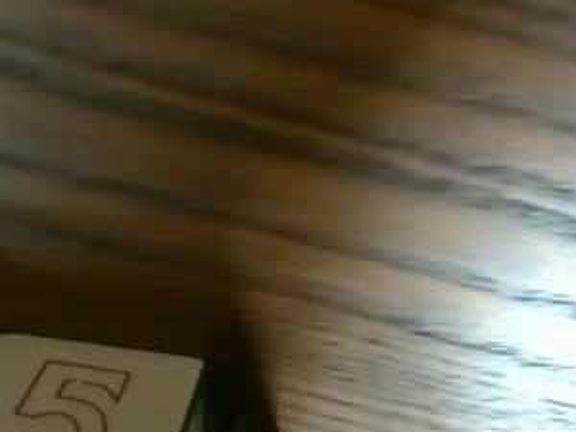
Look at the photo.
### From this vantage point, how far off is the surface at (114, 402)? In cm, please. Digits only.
7.8

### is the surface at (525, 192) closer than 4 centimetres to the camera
No.

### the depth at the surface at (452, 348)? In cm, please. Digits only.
8.0

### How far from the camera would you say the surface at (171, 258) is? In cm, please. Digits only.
7.8

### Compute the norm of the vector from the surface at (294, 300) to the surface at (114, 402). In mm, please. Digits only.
27

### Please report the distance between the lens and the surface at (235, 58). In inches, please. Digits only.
2.5

